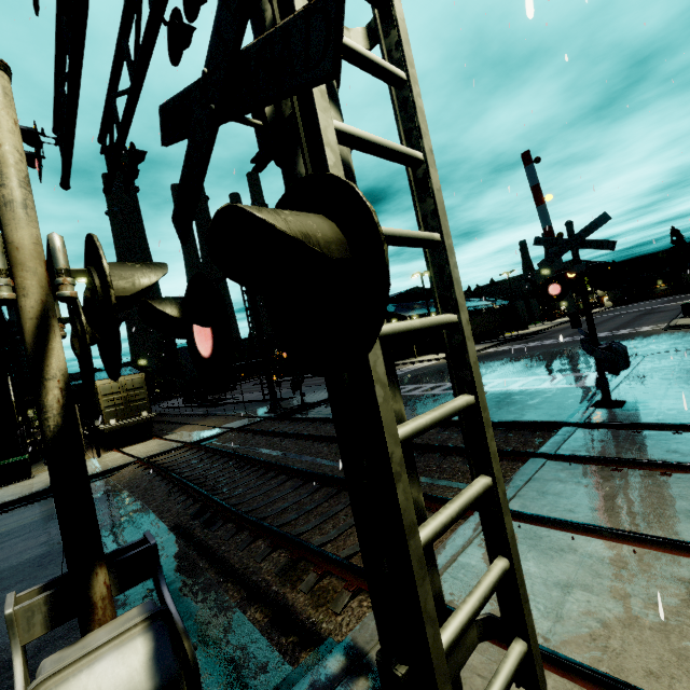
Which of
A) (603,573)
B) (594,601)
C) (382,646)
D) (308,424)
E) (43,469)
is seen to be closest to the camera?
(382,646)

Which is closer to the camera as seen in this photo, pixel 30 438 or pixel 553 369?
pixel 553 369

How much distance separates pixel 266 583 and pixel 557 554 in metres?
4.00

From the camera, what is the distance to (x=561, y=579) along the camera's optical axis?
382cm

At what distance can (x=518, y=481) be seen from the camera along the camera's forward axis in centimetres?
620

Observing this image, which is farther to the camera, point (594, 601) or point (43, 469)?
point (43, 469)

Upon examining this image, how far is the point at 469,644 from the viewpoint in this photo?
203 cm

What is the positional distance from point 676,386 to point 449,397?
805cm

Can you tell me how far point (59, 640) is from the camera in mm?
4934

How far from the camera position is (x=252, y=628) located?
14.5 feet

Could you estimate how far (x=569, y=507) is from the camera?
16.8ft

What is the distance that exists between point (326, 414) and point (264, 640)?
1448cm

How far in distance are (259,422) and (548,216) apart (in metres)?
16.6

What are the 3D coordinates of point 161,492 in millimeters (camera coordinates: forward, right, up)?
(10672, -5686, -4552)

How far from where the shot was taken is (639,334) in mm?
24234

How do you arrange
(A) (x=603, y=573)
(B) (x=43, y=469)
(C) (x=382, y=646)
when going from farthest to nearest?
(B) (x=43, y=469) → (A) (x=603, y=573) → (C) (x=382, y=646)

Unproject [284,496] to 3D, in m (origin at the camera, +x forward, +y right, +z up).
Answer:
(8.25, -1.46, -3.62)

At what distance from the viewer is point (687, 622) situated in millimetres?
3049

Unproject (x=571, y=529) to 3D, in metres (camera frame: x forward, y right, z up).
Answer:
(4.55, 2.99, -2.44)

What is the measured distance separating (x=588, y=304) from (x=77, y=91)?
11.8m

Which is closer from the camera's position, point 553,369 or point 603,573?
point 603,573

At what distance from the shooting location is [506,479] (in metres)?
6.79

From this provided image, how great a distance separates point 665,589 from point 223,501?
7.61 meters
